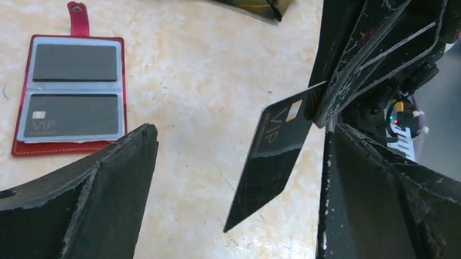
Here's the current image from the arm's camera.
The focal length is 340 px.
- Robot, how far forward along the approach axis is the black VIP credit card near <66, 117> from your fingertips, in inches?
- Roughly 4.5 in.
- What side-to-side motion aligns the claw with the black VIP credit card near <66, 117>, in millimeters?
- Approximately 182 mm left.
